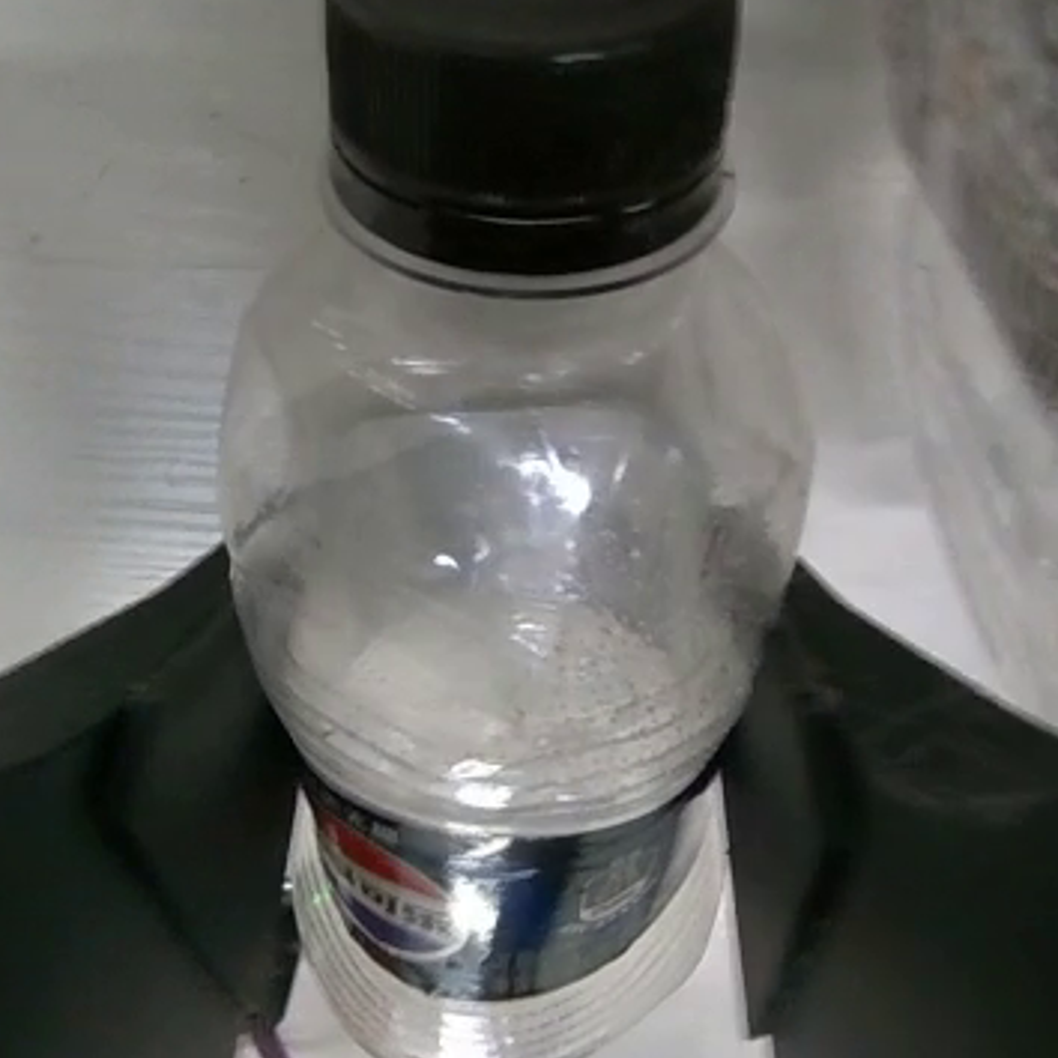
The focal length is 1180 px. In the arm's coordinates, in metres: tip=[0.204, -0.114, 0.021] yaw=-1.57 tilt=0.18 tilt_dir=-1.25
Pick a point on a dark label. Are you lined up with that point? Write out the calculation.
Dark label: at (470, 913)
Spot straight below the gripper: (515, 531)
Gap right in the picture ≈ -0.011 m
Gap up in the picture ≈ 0.008 m (measured parallel to the ground, though from here the point appears below the landing spot)
Picture right, in the arm's axes = (cos(yaw), sin(yaw)) = (cos(-1.57), sin(-1.57)) = (0.001, -1.000)
Picture up, in the arm's axes = (-sin(yaw), cos(yaw)) = (1.000, 0.001)
Move = gap right × picture right + gap up × picture up = -0.011 × (0.001, -1.000) + 0.008 × (1.000, 0.001) = (0.008, 0.011) m
New position = tip + move = (0.204, -0.114) + (0.008, 0.011) = (0.212, -0.103) m
Distance to move = √(0.008² + 0.011²) = 0.014 m
Lined up (within 0.02 m)? 0.014 < 0.02, so yes
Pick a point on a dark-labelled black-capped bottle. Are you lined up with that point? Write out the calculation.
Dark-labelled black-capped bottle: at (515, 446)
Spot straight below the gripper: (515, 531)
Gap right in the picture ≈ -0.002 m
Gap up in the picture ≈ 0.055 m
Picture right, in the arm's axes = (cos(yaw), sin(yaw)) = (cos(-1.57), sin(-1.57)) = (0.001, -1.000)
Picture up, in the arm's axes = (-sin(yaw), cos(yaw)) = (1.000, 0.001)
Move = gap right × picture right + gap up × picture up = -0.002 × (0.001, -1.000) + 0.055 × (1.000, 0.001) = (0.055, 0.002) m
New position = tip + move = (0.204, -0.114) + (0.055, 0.002) = (0.259, -0.112) m
Distance to move = √(0.055² + 0.002²) = 0.055 m
Lined up (within 0.02 m)? 0.055 ≥ 0.02, so no
